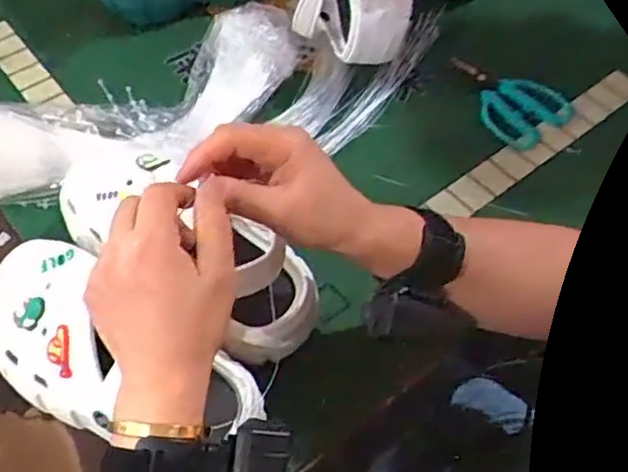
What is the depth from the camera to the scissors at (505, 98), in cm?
70.5
